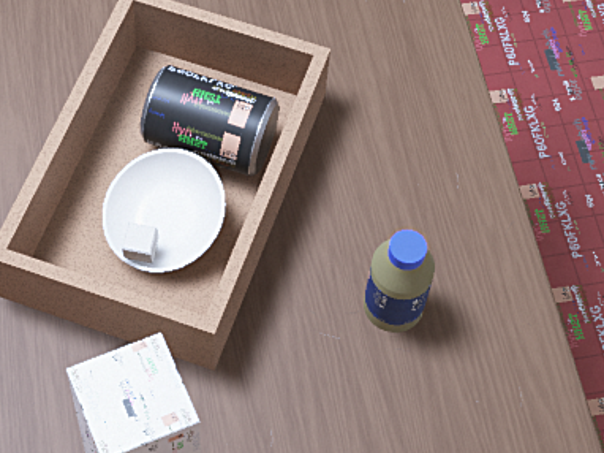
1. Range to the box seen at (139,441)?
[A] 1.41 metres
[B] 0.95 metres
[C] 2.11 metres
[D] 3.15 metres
[B]
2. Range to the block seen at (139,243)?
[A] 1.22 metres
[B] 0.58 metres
[A]
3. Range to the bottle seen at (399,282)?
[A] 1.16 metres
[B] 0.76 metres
[A]
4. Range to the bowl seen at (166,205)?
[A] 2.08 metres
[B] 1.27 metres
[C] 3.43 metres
[B]
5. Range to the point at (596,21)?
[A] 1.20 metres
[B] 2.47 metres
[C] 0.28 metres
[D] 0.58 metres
[B]
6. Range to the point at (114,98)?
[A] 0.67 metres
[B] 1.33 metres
[B]
